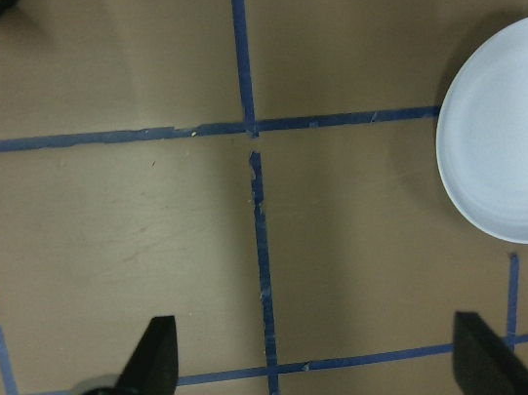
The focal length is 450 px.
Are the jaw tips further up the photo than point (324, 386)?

yes

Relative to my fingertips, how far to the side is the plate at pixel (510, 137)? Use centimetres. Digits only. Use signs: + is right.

+19.4

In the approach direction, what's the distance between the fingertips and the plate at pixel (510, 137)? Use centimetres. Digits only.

25.0

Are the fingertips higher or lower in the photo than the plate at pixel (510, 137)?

lower

